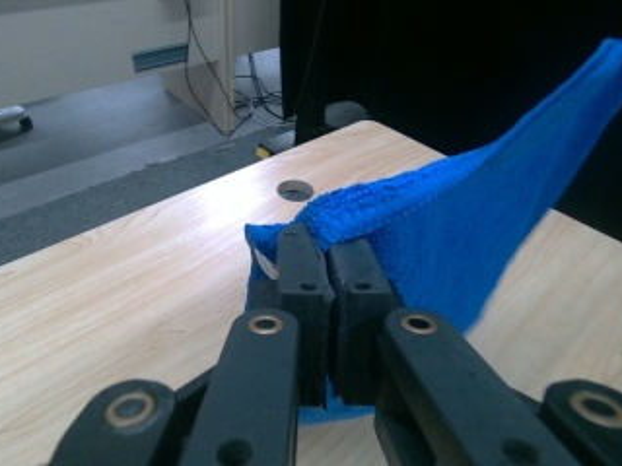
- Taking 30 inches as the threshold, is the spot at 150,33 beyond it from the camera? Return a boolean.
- true
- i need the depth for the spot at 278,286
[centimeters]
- about 8.0 centimeters
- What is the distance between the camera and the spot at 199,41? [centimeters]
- about 153.2 centimeters
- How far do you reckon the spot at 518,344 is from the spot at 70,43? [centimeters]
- about 142.4 centimeters
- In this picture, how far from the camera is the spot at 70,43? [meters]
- about 1.235 meters
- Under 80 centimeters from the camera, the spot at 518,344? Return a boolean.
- true
